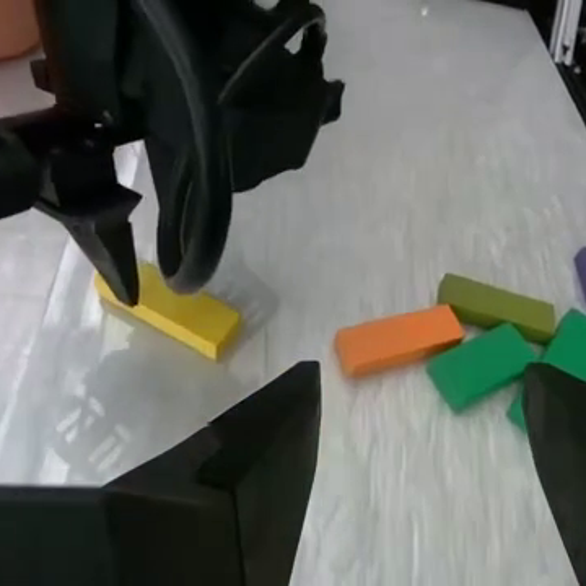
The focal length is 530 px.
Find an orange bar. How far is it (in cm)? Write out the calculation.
Position in the image: (396, 341)
Edges: (393, 316), (405, 363)
Size in pixels = sqrt((405 - 393)**2 + (363 - 316)**2) = 49 px
True size ~ 2.8 cm
Distance from the camera = focal length * true size / size in pixels = 530 * 2.8 / 49 = 30.3 cm
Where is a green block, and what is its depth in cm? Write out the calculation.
Position in the image: (487, 306)
Edges: (439, 292), (554, 327)
Size in pixels = sqrt((554 - 439)**2 + (327 - 292)**2) = 120 px
True size ~ 7.4 cm
Distance from the camera = focal length * true size / size in pixels = 530 * 7.4 / 120 = 32.7 cm
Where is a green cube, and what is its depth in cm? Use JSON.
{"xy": [577, 349], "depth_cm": 31.7}
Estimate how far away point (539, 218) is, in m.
0.41
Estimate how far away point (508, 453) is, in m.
0.28
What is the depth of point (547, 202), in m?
0.42
